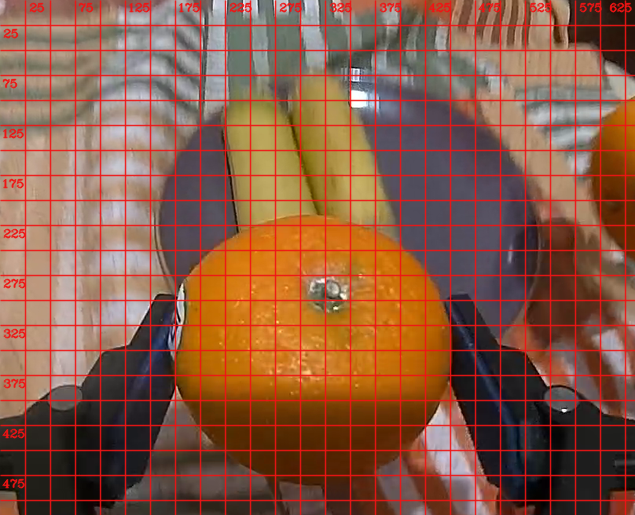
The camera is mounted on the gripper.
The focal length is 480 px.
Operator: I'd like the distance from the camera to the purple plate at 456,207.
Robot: 9.8 inches.
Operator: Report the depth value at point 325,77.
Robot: 9.9 inches.
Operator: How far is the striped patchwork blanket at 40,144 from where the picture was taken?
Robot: 9.9 inches.
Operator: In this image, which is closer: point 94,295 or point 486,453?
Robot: Point 486,453.
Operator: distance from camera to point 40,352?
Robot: 7.8 inches.
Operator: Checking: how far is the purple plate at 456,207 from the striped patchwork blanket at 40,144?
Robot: 9.7 inches.
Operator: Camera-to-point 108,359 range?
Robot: 3.5 inches.
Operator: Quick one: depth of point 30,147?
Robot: 9.9 inches.
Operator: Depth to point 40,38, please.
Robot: 10.7 inches.
